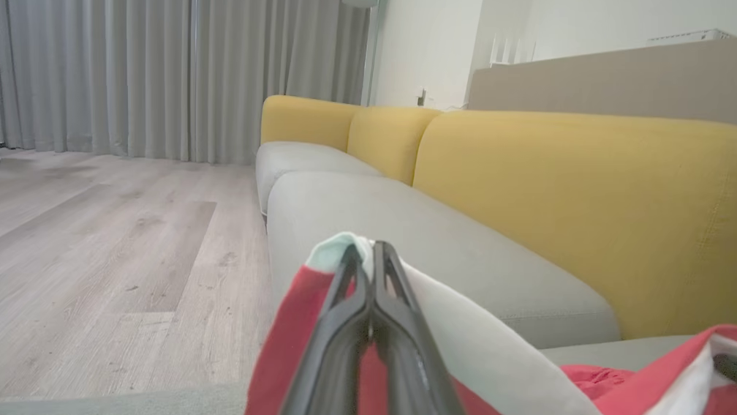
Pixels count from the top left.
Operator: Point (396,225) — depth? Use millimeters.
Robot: 805mm
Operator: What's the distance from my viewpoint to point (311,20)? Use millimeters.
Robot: 3267mm
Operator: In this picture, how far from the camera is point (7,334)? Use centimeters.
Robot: 80.0cm
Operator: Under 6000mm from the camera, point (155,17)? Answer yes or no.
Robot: yes
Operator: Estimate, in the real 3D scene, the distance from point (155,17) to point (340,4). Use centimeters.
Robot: 155.4cm
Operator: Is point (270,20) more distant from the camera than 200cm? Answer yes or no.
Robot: yes
